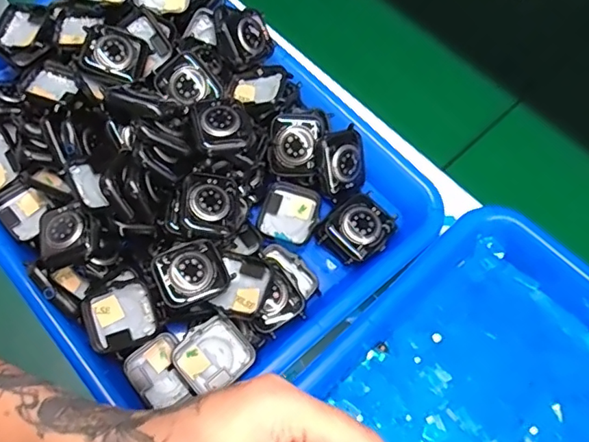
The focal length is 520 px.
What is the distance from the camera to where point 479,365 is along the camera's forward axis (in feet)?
1.096

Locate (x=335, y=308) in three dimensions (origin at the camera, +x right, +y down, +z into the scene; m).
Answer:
(0.023, 0.053, 0.318)

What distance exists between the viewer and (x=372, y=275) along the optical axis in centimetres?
33.0

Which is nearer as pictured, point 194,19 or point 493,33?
point 194,19

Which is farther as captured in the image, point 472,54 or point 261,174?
point 472,54

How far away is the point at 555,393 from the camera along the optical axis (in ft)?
1.098

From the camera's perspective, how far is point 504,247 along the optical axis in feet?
1.187

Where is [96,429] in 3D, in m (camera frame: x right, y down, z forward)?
(-0.087, 0.091, 0.215)

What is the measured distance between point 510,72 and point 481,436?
6.256 ft

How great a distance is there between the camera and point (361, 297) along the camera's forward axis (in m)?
0.324

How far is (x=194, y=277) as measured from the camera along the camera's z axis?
11.74 inches

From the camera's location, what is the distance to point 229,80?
371 mm

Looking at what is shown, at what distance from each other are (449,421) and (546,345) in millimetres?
80

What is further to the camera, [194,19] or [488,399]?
[194,19]

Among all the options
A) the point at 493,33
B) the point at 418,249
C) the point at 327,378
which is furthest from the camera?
the point at 493,33

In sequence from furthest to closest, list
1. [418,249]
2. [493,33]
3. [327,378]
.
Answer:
[493,33] → [418,249] → [327,378]

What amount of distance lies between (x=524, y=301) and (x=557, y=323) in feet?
0.079

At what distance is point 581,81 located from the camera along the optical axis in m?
1.926

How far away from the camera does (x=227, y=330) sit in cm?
31.1

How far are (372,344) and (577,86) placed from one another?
1913 millimetres

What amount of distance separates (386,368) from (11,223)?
25.8cm

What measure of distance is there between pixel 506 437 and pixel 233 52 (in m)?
0.294

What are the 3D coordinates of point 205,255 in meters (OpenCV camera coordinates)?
(-0.055, 0.021, 0.306)
